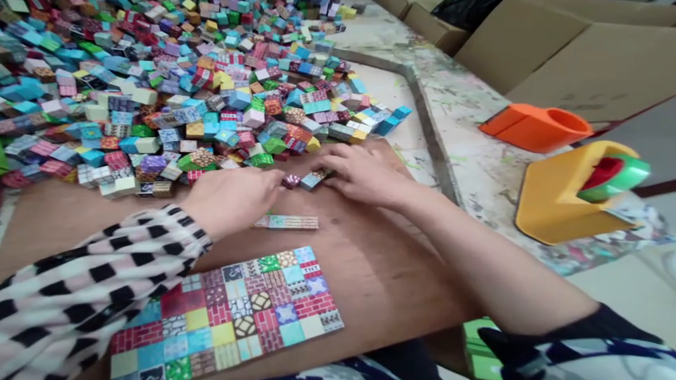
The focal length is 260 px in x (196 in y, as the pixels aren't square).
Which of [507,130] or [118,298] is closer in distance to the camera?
[118,298]

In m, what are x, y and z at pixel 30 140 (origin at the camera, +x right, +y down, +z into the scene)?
(-0.364, -0.075, 0.230)

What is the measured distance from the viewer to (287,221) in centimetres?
31.3

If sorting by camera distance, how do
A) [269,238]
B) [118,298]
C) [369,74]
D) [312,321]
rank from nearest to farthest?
[118,298] < [312,321] < [269,238] < [369,74]

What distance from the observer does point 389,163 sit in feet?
1.43

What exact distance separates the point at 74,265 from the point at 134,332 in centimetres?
12.3

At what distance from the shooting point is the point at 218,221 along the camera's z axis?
21.3cm

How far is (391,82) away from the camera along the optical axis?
58.1 centimetres

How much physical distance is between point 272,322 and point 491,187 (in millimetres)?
412

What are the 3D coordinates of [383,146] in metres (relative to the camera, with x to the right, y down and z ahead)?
(0.076, -0.101, 0.459)

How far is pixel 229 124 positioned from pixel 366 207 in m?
0.24

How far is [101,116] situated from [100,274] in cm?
25.5

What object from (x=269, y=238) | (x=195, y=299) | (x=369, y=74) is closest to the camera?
(x=195, y=299)

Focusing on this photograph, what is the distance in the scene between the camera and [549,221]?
0.41 metres

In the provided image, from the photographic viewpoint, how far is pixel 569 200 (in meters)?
0.41

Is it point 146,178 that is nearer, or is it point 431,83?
point 146,178

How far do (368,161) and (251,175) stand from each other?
0.14 metres

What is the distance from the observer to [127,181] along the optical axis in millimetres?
259

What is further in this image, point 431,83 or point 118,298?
point 431,83

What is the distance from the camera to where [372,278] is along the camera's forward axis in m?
0.33

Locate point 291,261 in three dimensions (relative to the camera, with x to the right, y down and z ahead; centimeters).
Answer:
(-5.4, 10.3, 29.2)

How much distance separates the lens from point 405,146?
0.47m

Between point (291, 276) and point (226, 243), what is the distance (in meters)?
0.09
